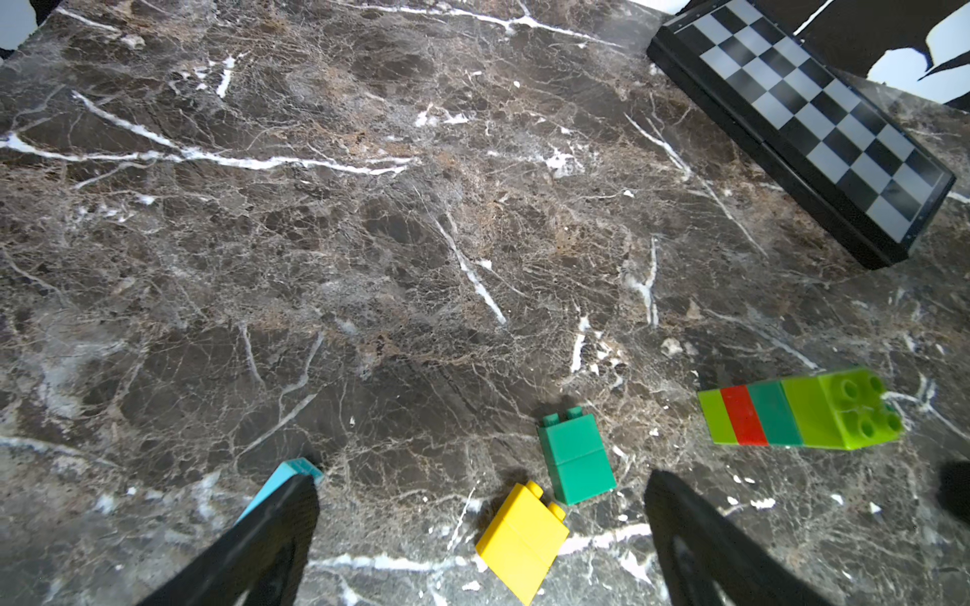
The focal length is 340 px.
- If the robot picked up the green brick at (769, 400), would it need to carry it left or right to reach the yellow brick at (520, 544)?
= left
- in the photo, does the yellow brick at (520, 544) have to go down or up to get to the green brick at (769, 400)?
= up
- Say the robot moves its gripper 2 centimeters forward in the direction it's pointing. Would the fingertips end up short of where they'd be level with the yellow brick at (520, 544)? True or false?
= true
